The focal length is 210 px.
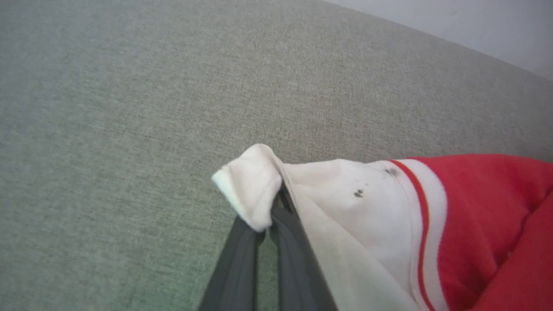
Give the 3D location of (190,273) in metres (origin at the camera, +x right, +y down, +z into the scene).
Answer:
(-0.041, 0.059, 0.102)

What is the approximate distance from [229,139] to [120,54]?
11.4 centimetres

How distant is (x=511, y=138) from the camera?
0.574 ft

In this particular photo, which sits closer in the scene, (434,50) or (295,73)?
(295,73)

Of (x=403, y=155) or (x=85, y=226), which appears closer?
(x=85, y=226)

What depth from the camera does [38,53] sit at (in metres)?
0.151

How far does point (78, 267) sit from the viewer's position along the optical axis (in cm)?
9.7

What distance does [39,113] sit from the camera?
0.419 feet

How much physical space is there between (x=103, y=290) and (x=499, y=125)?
0.303 metres

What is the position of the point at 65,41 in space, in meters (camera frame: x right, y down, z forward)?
(-0.167, -0.087, 0.160)

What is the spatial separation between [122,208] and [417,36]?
1.123 feet

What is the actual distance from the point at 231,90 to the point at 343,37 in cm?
13.9

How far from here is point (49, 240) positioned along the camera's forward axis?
0.100m

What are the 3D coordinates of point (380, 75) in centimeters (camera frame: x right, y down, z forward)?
(9.3, -6.6, 18.8)

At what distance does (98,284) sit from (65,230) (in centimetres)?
3.3

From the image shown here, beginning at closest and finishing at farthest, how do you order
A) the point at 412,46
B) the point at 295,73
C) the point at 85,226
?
the point at 85,226
the point at 295,73
the point at 412,46

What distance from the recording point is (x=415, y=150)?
0.149m

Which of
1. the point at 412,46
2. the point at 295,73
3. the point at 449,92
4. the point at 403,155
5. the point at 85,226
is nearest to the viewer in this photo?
the point at 85,226

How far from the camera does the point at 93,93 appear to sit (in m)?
0.138

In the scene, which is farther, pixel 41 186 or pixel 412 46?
pixel 412 46

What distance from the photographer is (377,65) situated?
0.197 metres

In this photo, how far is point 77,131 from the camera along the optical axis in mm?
125

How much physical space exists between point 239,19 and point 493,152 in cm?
24.6
